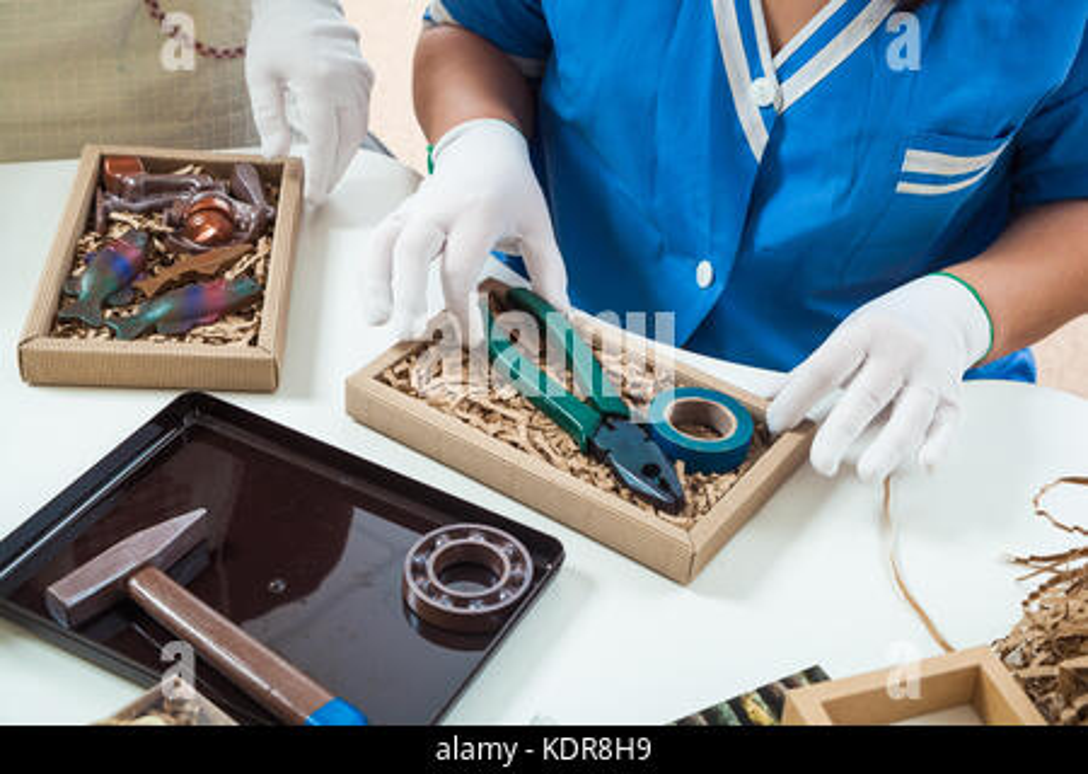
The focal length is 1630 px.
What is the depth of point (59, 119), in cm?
126.9
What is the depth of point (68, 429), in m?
0.954
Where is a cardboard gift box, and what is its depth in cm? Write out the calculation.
Location: (569, 487)
Edge pixels: (346, 405), (753, 511)
Apparent size = sqrt((753 - 346)^2 + (511 - 405)^2) = 421 px
True size ≈ 23.9 cm
Depth = focal length * true size / apparent size = 1630 * 23.9 / 421 = 92.5 cm
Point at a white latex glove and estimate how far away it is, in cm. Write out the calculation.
Location: (463, 230)
Edge pixels: (383, 322), (528, 146)
Apparent size = sqrt((528 - 383)^2 + (322 - 146)^2) = 228 px
True size ≈ 14.8 cm
Depth = focal length * true size / apparent size = 1630 * 14.8 / 228 = 105.8 cm
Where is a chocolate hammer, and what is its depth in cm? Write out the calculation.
Location: (192, 620)
Edge pixels: (95, 557), (363, 724)
Apparent size = sqrt((363 - 95)^2 + (724 - 557)^2) = 316 px
True size ≈ 16.0 cm
Depth = focal length * true size / apparent size = 1630 * 16.0 / 316 = 82.5 cm
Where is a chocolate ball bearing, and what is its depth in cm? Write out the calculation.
Location: (465, 576)
Edge pixels: (402, 586), (530, 567)
Apparent size = sqrt((530 - 402)^2 + (586 - 567)^2) = 129 px
True size ≈ 7.0 cm
Depth = focal length * true size / apparent size = 1630 * 7.0 / 129 = 88.4 cm
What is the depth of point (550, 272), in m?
1.078
